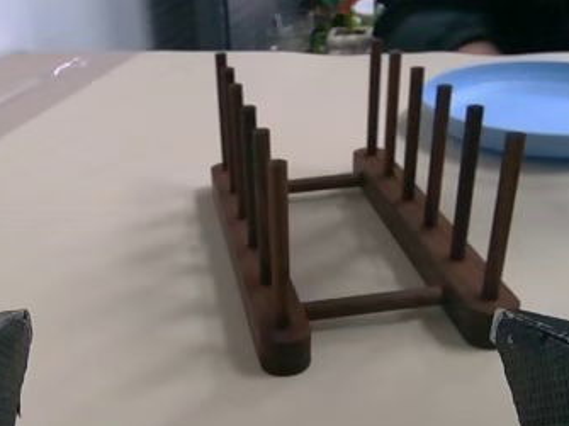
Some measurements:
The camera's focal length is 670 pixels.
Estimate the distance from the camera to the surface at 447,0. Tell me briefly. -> Somewhere near 93.5 cm.
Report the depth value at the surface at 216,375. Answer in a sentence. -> Its depth is about 28.5 cm.
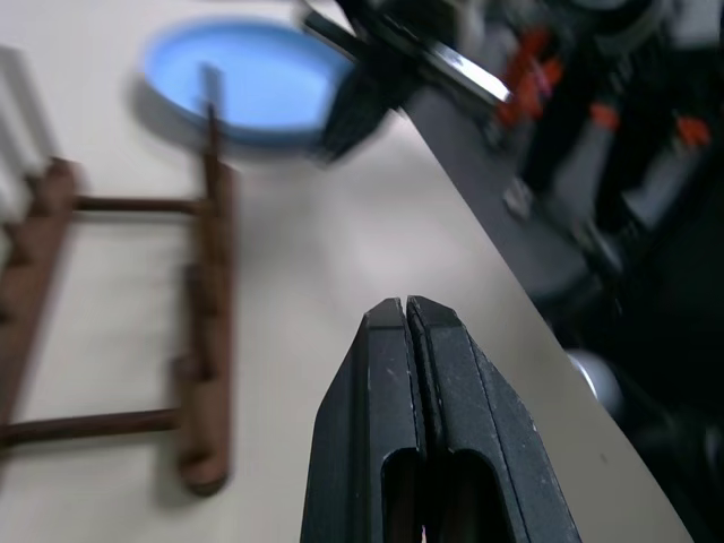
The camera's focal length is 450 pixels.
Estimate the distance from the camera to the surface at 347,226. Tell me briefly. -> Somewhere near 32.2 cm.
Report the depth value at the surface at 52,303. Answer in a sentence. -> Its depth is about 23.9 cm.
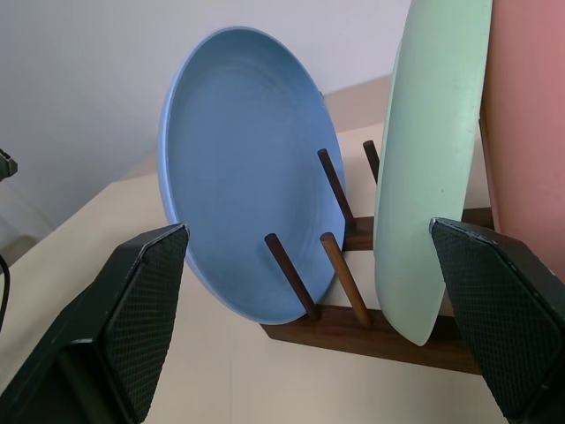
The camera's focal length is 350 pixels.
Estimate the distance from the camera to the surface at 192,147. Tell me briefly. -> Somewhere near 19.9 cm.
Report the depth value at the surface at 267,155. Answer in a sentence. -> Its depth is about 26.0 cm.
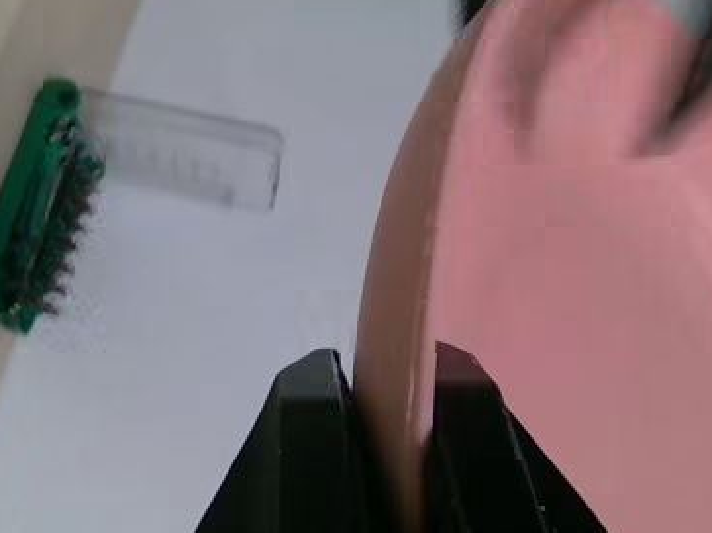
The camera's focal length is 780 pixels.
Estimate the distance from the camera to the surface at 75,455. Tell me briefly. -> Somewhere near 52.6 cm.
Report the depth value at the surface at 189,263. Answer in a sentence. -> Its depth is about 58.8 cm.
